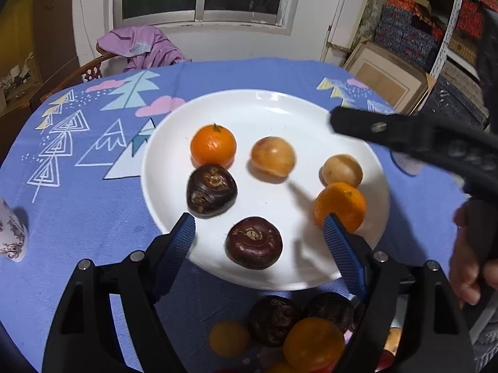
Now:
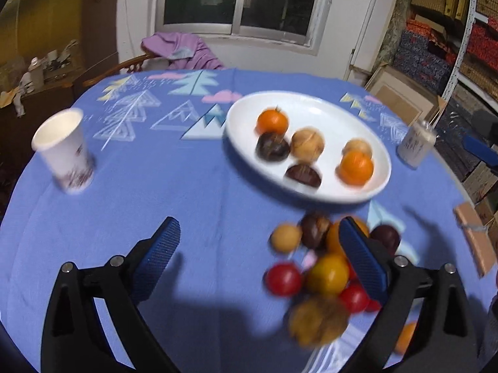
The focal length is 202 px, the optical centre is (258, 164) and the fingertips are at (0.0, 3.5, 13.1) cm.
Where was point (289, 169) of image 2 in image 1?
[233, 229]
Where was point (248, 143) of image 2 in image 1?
[180, 183]
